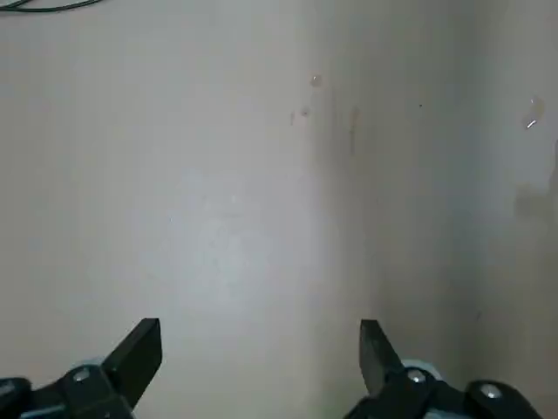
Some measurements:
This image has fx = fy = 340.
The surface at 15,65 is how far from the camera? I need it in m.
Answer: 0.542
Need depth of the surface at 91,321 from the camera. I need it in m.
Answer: 0.609
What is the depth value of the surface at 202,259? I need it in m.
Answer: 0.587
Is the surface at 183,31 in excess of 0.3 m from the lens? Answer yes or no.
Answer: Yes
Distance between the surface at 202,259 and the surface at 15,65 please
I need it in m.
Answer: 0.435
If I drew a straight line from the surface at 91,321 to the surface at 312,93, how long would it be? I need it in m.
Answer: 0.557
